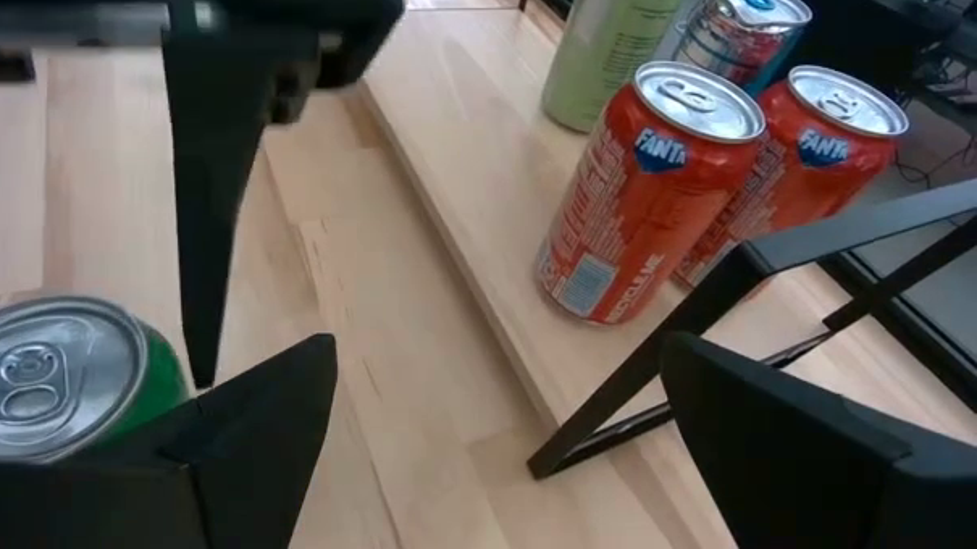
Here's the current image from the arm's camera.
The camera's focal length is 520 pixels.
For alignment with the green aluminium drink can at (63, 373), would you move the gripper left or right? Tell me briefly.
It's left for the green aluminium drink can at (63, 373).
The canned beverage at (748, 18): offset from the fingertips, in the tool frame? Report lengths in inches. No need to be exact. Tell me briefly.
It's 5 inches right, 3 inches up and 8 inches forward.
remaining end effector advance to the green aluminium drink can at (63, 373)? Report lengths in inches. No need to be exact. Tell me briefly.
1 inch from the fingertips.
